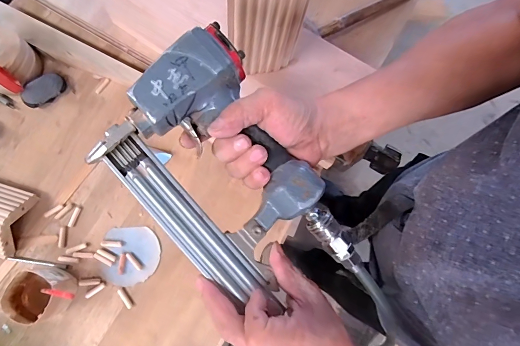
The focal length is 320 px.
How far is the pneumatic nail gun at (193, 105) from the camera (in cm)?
28.7
